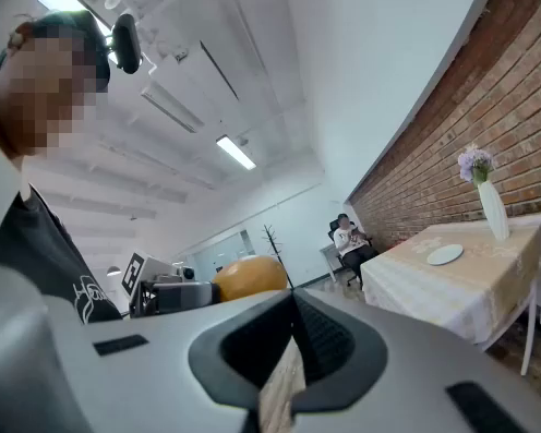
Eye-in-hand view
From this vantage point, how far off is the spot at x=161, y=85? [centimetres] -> 123.2 centimetres
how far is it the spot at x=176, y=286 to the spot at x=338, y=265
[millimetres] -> 3947 millimetres
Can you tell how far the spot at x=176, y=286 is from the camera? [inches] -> 6.5 inches
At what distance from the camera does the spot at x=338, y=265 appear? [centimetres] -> 356.9 centimetres
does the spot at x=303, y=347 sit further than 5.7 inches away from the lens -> No
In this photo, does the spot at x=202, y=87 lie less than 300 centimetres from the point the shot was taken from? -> Yes
